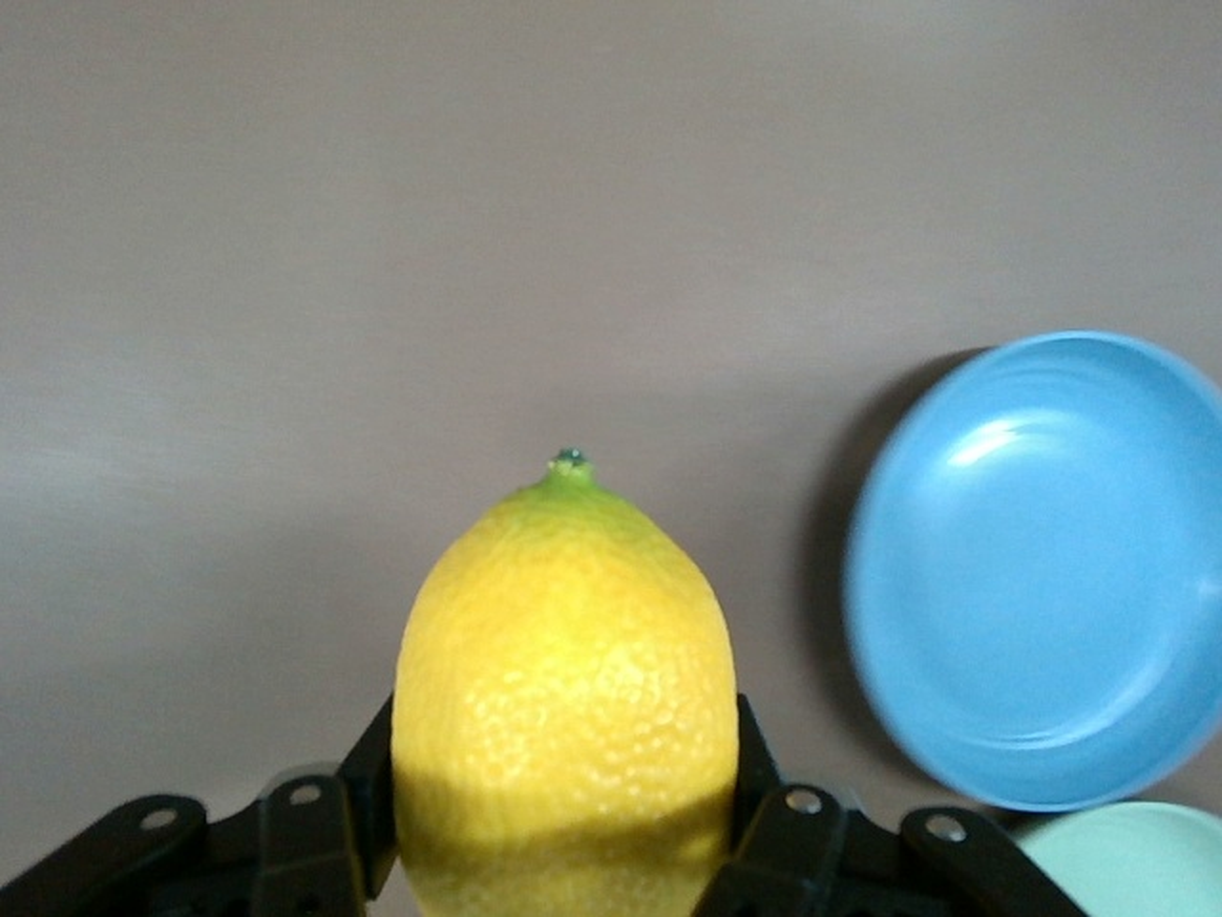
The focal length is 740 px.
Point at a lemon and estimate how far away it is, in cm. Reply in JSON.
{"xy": [566, 721], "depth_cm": 11.4}
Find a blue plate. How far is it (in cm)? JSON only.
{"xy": [1033, 562], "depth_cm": 31.9}
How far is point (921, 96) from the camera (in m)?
0.304
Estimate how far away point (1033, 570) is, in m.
0.319
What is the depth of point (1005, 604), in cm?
31.6
